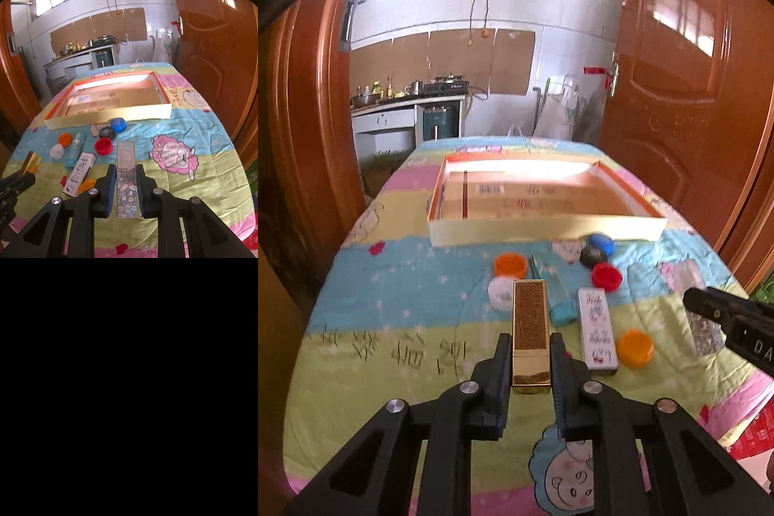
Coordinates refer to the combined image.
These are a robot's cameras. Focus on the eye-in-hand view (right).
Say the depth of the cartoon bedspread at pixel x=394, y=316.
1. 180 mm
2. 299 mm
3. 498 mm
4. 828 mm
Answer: 1. 180 mm
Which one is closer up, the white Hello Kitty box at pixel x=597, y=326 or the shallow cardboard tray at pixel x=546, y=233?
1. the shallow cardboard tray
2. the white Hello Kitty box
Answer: 2. the white Hello Kitty box
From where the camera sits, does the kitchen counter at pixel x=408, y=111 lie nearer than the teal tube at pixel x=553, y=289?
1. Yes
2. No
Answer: 2. No
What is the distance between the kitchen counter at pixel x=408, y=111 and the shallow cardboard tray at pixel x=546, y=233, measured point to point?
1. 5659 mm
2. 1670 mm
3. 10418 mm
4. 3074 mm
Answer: 2. 1670 mm
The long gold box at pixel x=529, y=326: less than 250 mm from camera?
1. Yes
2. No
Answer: 1. Yes
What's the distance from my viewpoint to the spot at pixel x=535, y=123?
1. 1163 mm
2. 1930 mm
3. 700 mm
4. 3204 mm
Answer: 2. 1930 mm
